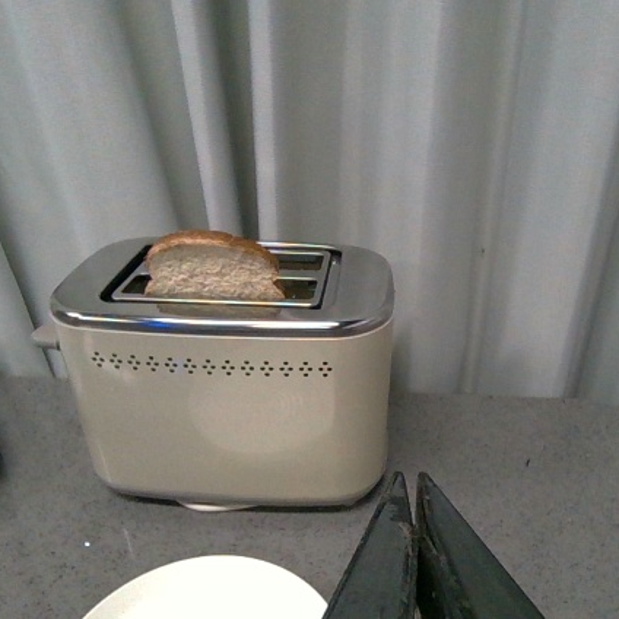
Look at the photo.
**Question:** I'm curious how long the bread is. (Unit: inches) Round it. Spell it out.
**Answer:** four inches

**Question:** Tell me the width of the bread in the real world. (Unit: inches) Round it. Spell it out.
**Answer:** two inches

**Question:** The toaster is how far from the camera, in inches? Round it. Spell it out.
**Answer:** sixteen inches

